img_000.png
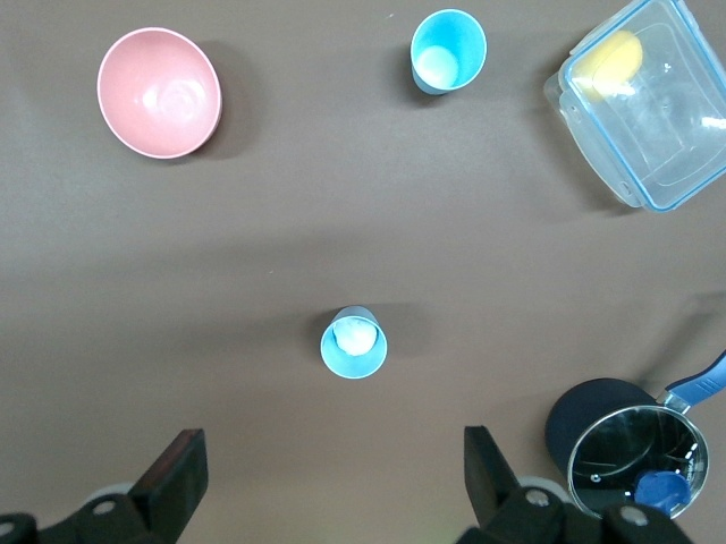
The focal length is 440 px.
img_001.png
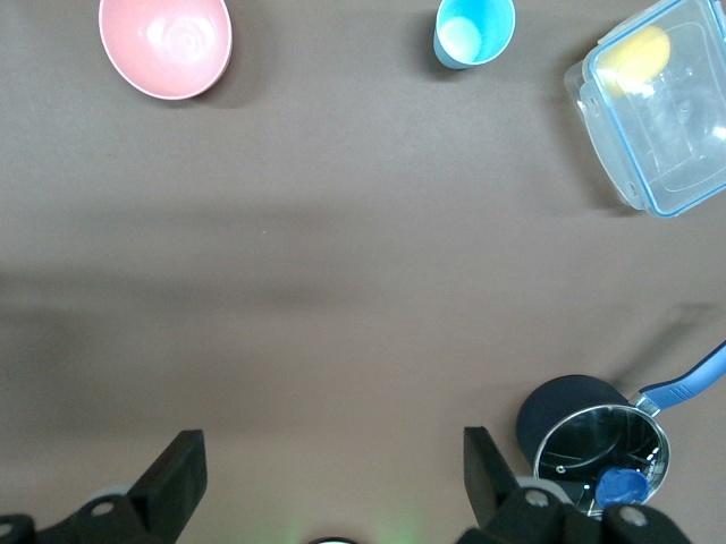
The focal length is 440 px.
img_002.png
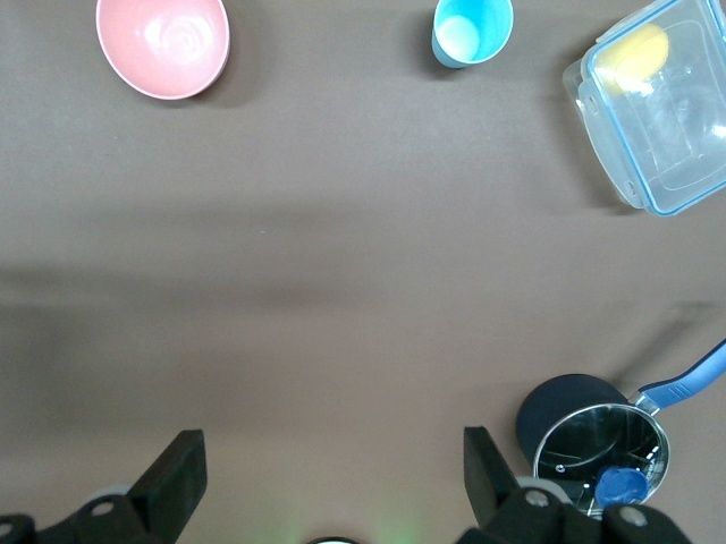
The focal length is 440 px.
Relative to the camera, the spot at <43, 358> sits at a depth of 23.8 in.
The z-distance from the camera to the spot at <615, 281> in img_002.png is 22.8 in.
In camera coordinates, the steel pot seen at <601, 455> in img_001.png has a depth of 24.4 in.
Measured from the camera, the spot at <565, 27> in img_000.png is 20.4 in away.
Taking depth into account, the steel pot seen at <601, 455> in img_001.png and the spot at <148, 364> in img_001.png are 25.7 in apart.
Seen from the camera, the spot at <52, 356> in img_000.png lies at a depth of 23.7 in.
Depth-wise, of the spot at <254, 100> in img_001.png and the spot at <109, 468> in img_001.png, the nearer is the spot at <254, 100> in img_001.png.
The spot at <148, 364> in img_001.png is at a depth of 24.0 in.
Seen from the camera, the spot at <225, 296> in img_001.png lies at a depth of 23.0 in.
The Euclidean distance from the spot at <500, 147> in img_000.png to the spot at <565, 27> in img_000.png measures 6.1 in.
